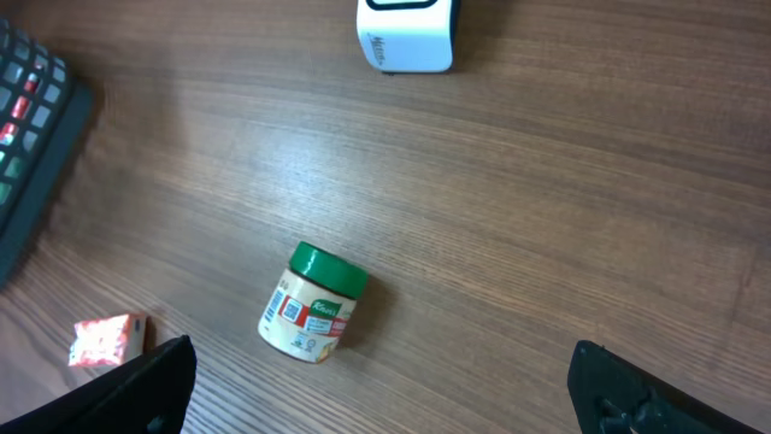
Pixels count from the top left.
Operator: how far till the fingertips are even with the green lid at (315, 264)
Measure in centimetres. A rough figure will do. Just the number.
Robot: 19
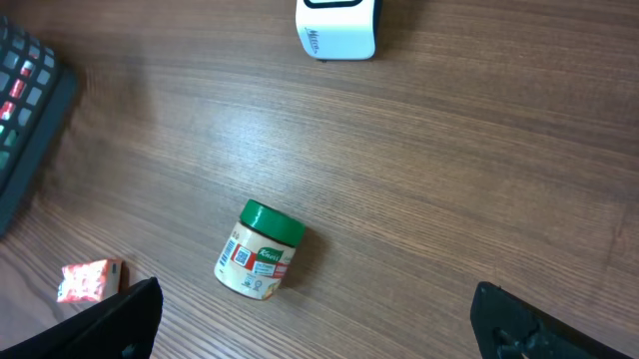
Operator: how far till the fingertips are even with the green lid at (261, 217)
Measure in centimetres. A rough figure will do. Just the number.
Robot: 19
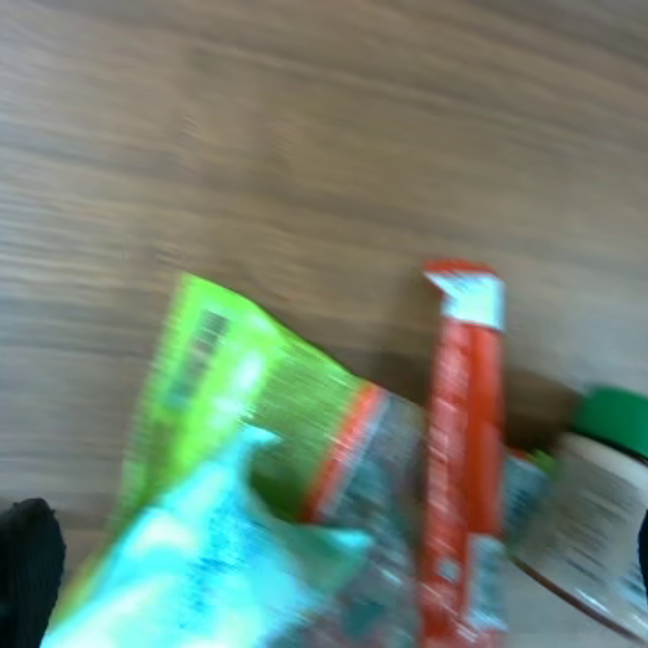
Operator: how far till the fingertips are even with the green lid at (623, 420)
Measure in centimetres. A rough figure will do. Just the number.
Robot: 12
